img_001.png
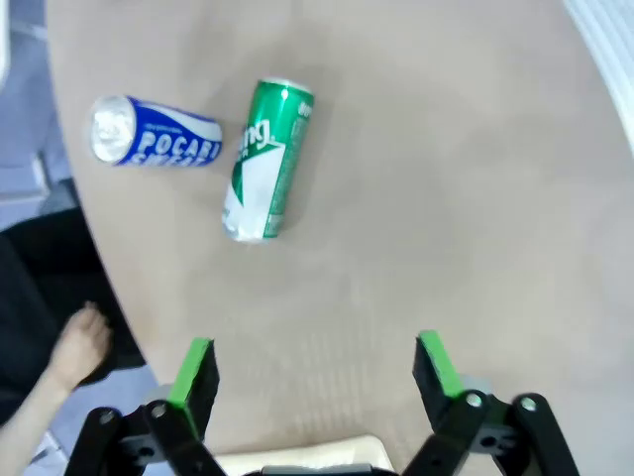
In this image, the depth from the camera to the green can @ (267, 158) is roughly 27.7 centimeters.
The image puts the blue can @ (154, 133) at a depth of 23.2 centimeters.
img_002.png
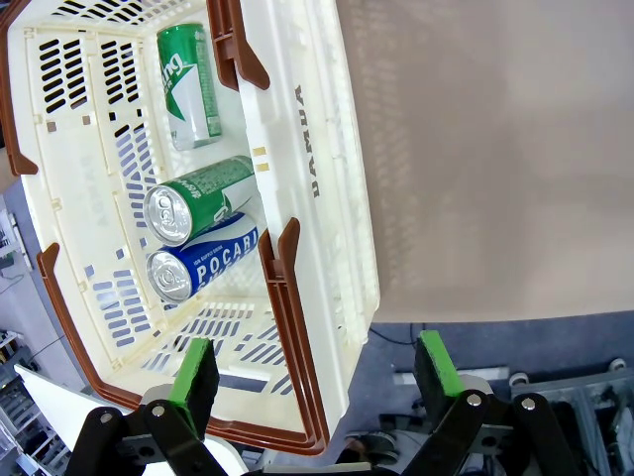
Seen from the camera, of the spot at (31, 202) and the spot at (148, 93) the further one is the spot at (148, 93).
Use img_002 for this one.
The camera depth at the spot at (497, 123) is 28.7 centimeters.
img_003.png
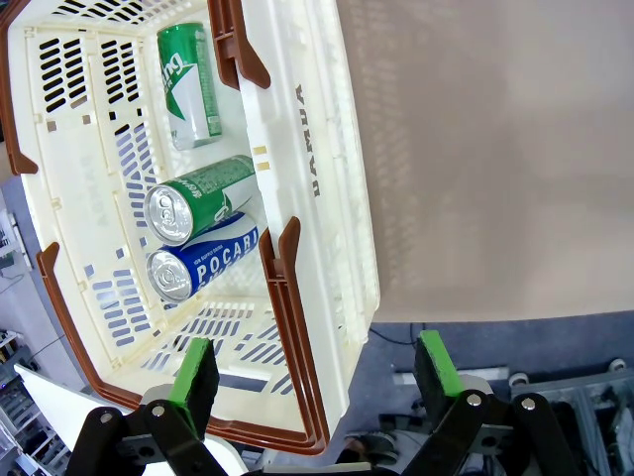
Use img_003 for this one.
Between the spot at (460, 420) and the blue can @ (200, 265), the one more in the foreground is the spot at (460, 420).
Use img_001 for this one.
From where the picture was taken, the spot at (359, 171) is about 30.9 centimeters away.
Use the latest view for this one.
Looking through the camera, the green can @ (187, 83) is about 31.6 centimeters away.
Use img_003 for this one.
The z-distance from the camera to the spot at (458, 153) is 30.9 centimeters.
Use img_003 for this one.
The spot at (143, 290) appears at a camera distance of 37.3 centimeters.
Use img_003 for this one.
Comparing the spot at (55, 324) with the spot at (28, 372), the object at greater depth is the spot at (55, 324).
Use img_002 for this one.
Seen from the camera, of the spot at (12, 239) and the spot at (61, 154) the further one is the spot at (12, 239).
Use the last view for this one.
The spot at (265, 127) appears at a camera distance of 15.6 centimeters.
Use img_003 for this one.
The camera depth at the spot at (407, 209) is 34.5 centimeters.
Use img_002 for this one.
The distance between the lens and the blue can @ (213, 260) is 32.4 centimeters.
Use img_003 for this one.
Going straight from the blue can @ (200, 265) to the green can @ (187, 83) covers 17.9 centimeters.
